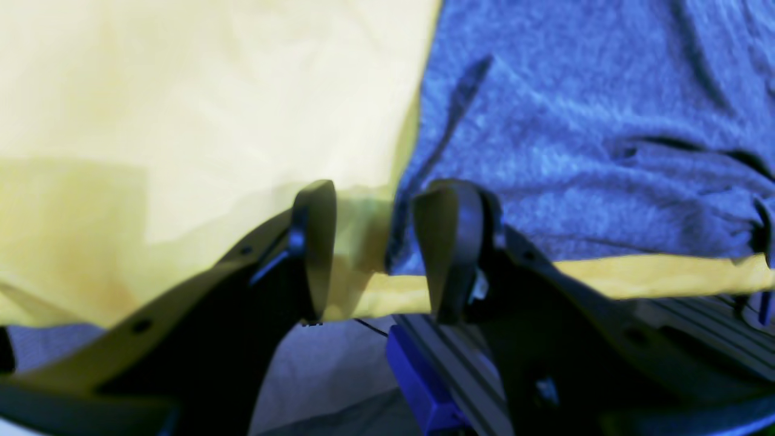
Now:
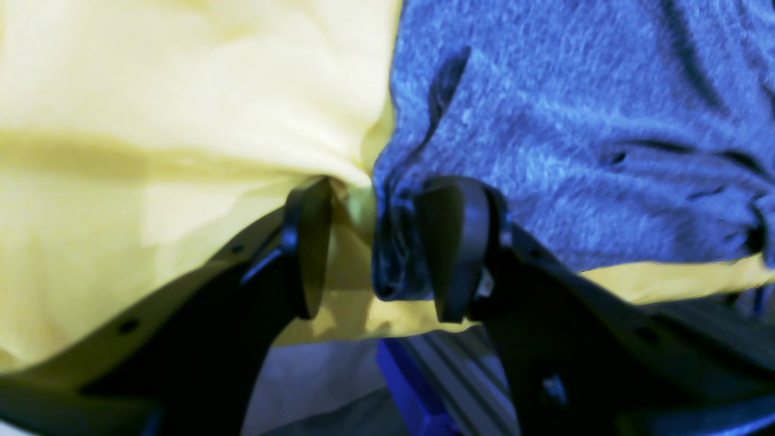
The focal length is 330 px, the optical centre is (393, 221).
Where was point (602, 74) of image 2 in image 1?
[615, 75]
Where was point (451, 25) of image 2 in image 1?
[481, 30]
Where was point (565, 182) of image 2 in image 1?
[577, 176]
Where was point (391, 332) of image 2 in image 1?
[418, 309]
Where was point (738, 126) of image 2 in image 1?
[745, 127]
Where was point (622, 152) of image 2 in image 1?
[634, 148]
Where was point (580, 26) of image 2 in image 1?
[595, 31]
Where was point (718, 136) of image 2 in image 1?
[726, 135]
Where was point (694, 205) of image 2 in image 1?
[701, 199]
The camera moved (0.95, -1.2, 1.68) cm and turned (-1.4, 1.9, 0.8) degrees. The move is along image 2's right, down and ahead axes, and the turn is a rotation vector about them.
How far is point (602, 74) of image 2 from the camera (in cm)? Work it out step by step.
Match in image 1: (615, 75)
Lens distortion: small
Corrected for the turn = (615, 75) rotated by (1.4, -1.9, -0.8) degrees = (600, 66)
Shift in y = 66 − 74 = -8 px, too small to triangulate
Estimated depth ≈ 16.5 cm
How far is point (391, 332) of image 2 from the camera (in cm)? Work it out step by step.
Match in image 1: (418, 309)
Lens distortion: small
Corrected for the turn = (418, 309) rotated by (1.4, -1.9, -0.8) degrees = (408, 300)
Shift in y = 300 − 332 = -32 px
Pixels from centre = 300 − 221 = 79 px
Depth = (focal length × move down − pixels from centre × move ahead) / shift = (330 × (-1.2) − 79 × 1.68) / (-32) = (-396 − 132.72) / (-32) = -528.72 / (-32) = 16.5 cm
